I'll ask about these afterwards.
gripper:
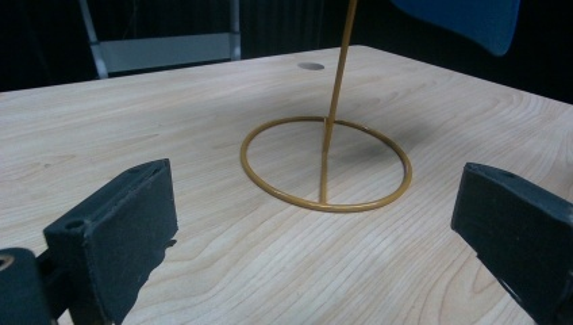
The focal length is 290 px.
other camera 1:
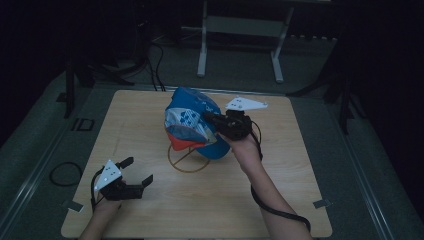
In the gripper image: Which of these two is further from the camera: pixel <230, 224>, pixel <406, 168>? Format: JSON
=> {"value": "pixel <406, 168>"}
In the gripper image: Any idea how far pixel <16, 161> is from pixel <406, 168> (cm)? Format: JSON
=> {"value_cm": 34.1}
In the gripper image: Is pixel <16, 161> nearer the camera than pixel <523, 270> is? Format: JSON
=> {"value": false}
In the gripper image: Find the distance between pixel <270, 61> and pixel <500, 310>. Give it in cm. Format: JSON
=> {"value_cm": 49.7}
